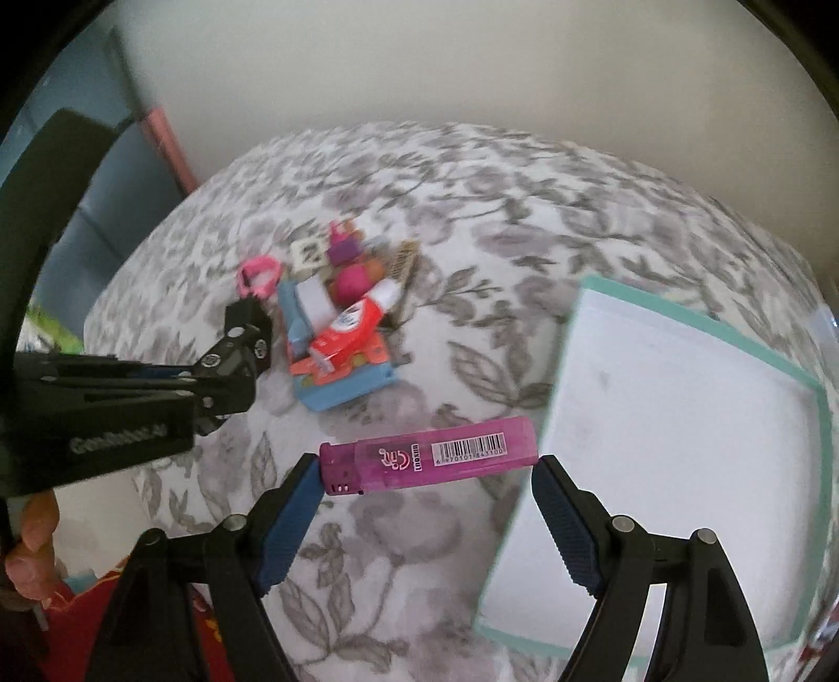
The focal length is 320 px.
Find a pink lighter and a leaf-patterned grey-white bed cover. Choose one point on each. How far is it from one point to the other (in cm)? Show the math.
Pink lighter: pixel (496, 446), depth ≈ 10.8 cm
Leaf-patterned grey-white bed cover: pixel (511, 216), depth ≈ 28.6 cm
Gap across the image ≈ 18.8 cm
Depth gap = 28.6 - 10.8 = 17.8 cm
Straight-line distance = √(gap across the image² + depth gap²) = √(18.8² + 17.8²) = 25.9 cm
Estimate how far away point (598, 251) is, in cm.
25.0
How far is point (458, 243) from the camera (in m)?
0.278
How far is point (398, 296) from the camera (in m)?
0.221
